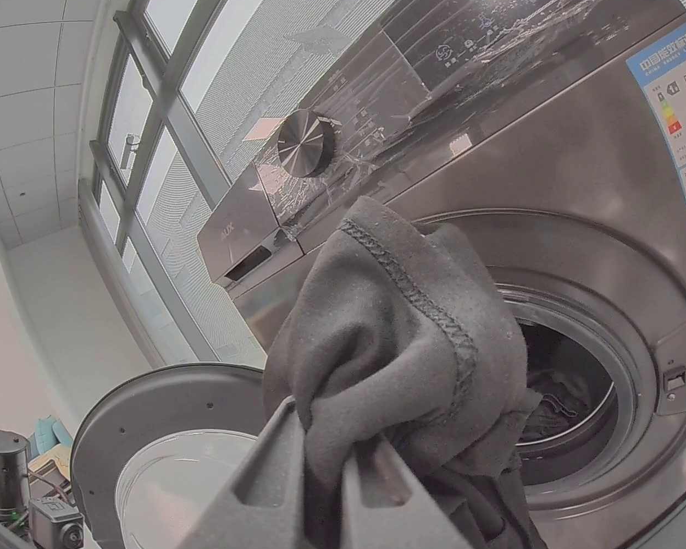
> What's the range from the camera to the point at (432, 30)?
Its depth is about 14.4 centimetres.
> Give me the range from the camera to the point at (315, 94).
It's about 21.4 centimetres away.
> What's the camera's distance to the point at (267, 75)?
That's 104.3 centimetres.
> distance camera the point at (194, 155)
About 131.0 centimetres.
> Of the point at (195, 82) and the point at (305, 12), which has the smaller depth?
Closer: the point at (305, 12)
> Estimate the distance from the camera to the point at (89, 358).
The point at (89, 358) sits about 254.0 centimetres away.
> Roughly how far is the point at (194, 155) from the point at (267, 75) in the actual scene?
roughly 58.7 centimetres
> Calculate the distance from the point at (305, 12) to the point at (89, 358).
About 387.6 centimetres apart.
